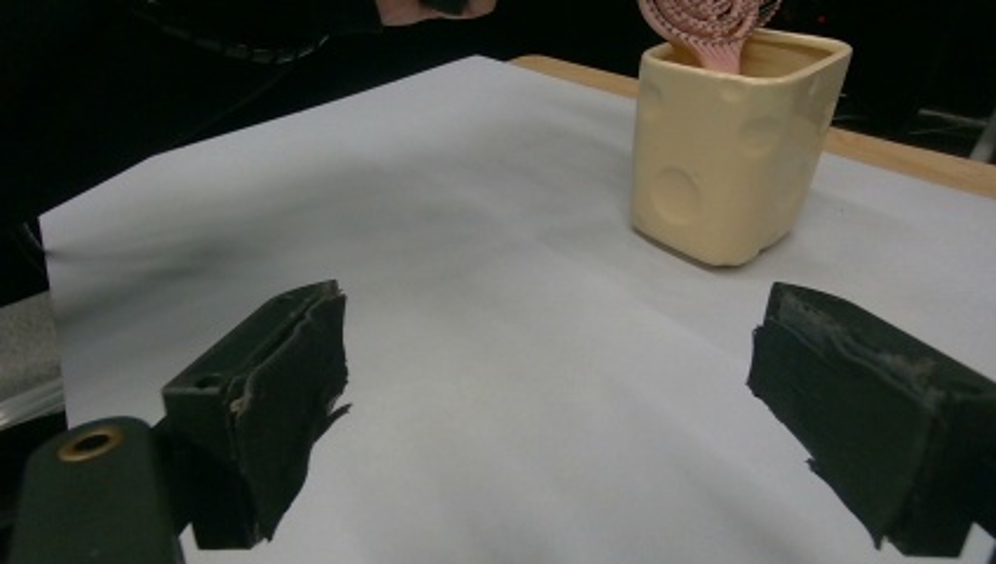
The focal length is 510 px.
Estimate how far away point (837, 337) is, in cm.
7.2
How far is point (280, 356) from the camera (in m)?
0.07
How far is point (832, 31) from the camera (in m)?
1.52
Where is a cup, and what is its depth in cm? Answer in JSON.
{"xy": [736, 142], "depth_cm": 24.0}
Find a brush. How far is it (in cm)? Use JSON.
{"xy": [701, 24], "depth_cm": 26.4}
